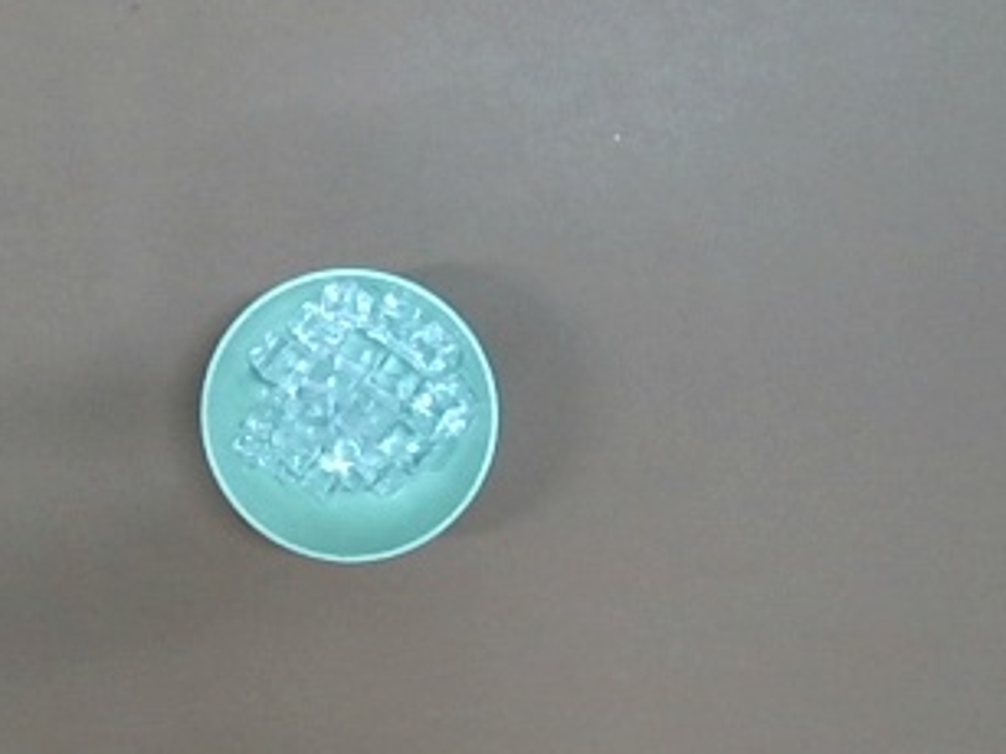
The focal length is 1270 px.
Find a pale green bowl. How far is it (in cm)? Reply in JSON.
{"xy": [362, 526], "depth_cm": 59.5}
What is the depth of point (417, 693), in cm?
64.7
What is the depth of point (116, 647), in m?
0.65
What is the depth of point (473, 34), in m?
0.60
